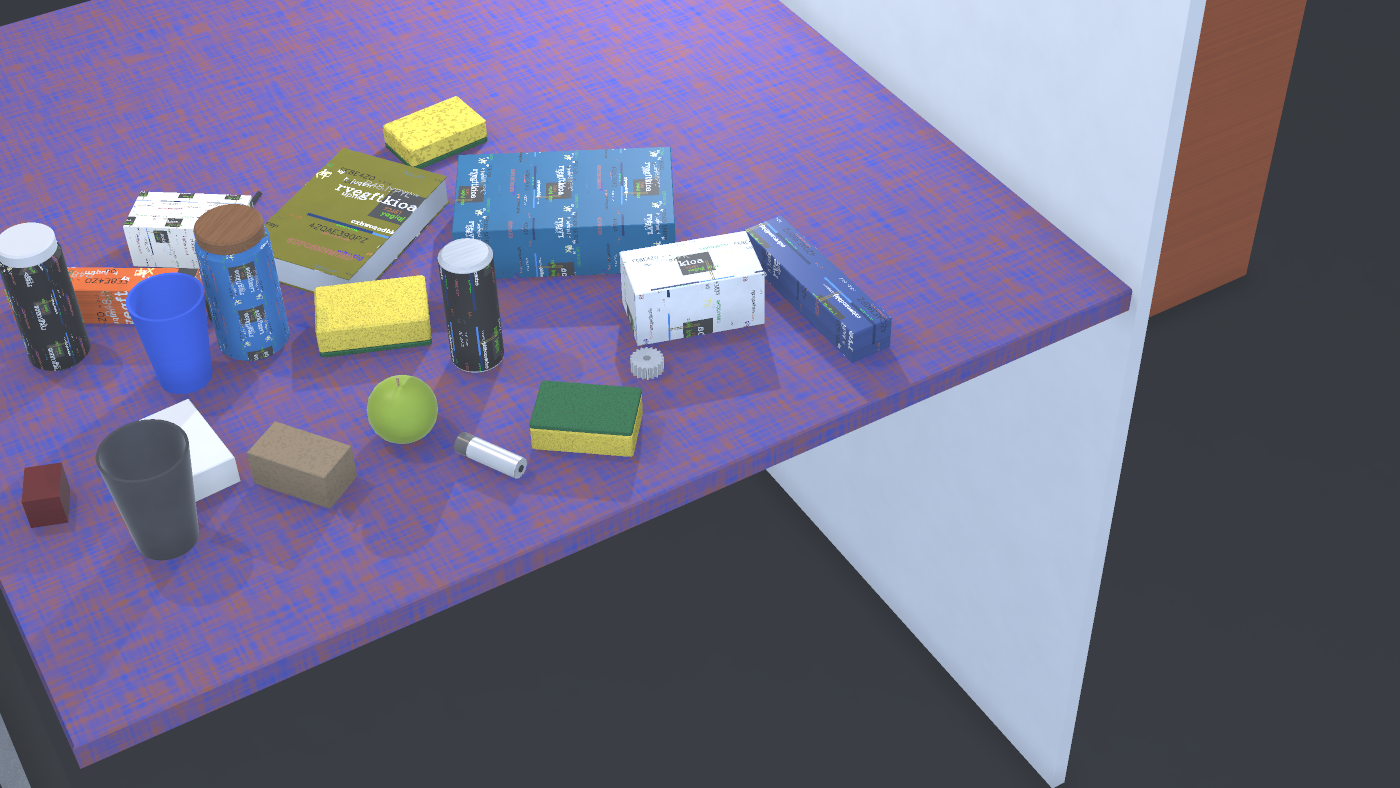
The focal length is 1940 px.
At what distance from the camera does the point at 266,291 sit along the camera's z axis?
189.7 cm

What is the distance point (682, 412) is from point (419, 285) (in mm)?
313

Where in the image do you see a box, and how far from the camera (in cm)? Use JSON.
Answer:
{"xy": [820, 290], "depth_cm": 195.2}

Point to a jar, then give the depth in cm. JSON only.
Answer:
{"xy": [42, 297], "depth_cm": 187.1}

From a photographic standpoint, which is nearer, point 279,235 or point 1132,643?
point 279,235

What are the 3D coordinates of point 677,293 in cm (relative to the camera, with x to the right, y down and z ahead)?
(-2.2, -10.0, 191.9)

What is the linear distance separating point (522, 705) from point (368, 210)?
0.887 meters

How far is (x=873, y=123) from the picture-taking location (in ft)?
7.339

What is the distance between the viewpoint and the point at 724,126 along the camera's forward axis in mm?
2238

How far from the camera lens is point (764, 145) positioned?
7.245ft

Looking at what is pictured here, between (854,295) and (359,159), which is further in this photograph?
(359,159)

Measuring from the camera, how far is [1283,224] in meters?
3.465

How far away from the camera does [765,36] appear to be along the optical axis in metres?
2.380

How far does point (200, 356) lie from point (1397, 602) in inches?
70.23

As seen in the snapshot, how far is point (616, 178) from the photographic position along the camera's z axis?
6.749 feet

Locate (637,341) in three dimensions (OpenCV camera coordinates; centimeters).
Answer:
(-6.3, -5.3, 194.8)

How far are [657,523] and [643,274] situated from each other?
105.9 cm

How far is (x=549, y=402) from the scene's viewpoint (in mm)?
1842

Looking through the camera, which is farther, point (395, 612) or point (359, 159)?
point (359, 159)
